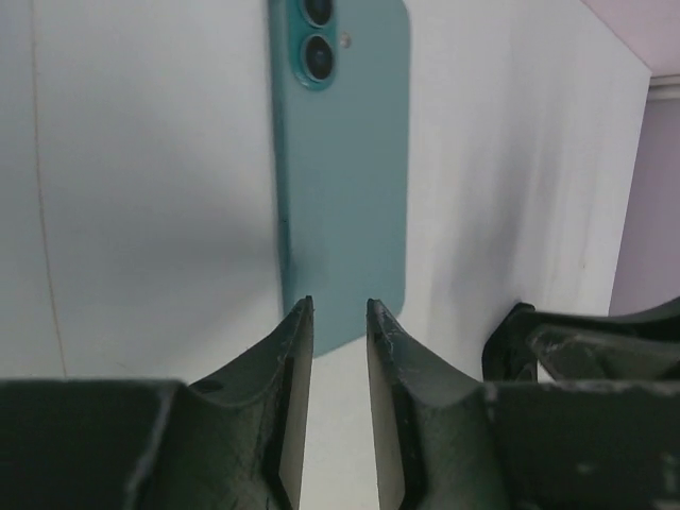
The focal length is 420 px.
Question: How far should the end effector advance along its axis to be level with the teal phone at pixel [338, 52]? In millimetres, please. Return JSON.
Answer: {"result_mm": 77}

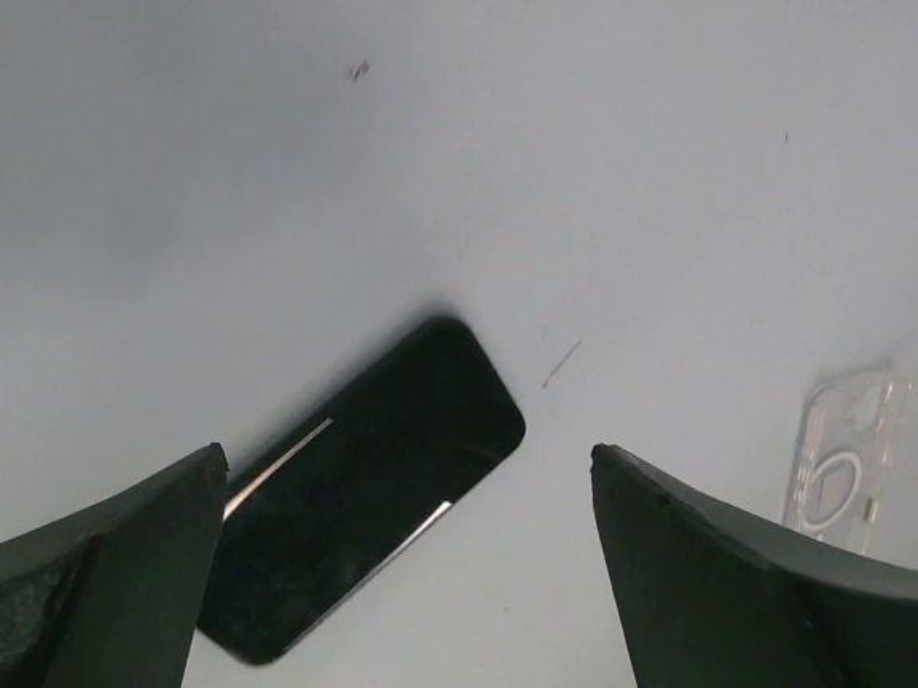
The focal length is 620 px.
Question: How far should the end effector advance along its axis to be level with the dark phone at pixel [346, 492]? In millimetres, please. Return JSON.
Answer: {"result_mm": 38}

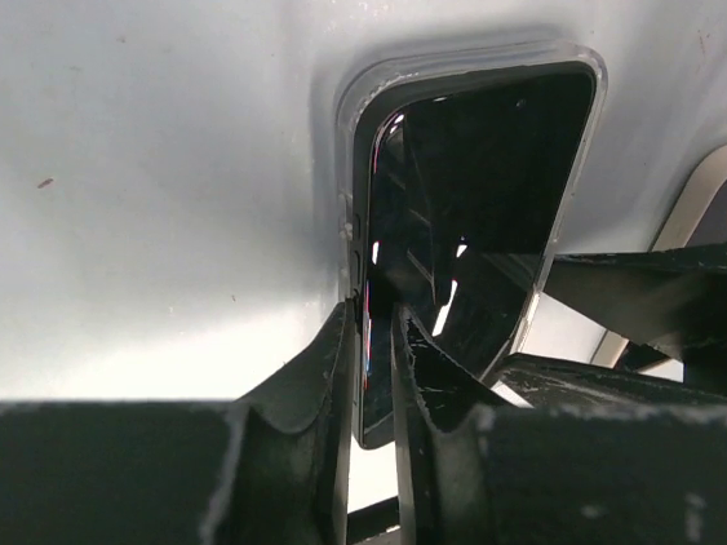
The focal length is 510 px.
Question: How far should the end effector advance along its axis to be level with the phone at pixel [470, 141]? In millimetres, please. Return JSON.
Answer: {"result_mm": 20}

